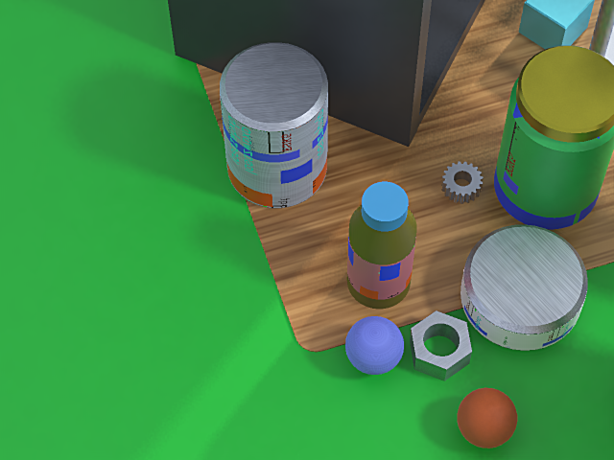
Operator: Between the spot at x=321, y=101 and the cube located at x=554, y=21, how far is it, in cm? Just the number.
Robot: 22.5
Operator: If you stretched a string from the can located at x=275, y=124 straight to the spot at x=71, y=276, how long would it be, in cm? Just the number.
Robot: 19.4
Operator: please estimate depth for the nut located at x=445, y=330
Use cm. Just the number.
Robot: 101.7
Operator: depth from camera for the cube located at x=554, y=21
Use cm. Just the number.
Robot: 111.2
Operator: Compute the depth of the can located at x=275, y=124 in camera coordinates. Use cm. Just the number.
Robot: 98.2
